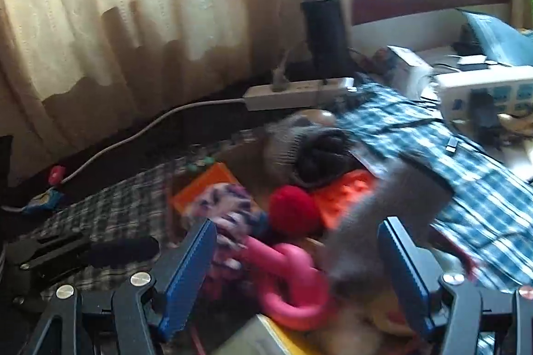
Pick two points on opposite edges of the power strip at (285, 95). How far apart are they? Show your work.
Actual size ≈ 18.6 cm
Endpoints: (243, 99), (350, 89)
Size in the image = √((350 - 243)² + (99 - 89)²) = 107 px
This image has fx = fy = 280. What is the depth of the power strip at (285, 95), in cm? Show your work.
Depth = focal length × actual size / size in the image = 280 × 18.6 / 107 = 48.7 cm
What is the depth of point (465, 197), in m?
0.247
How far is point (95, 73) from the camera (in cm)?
45.9
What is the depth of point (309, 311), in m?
0.149
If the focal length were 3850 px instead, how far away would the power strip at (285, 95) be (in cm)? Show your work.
Depth = focal length × actual size / size in the image = 3850 × 18.6 / 107 = 669.3 cm
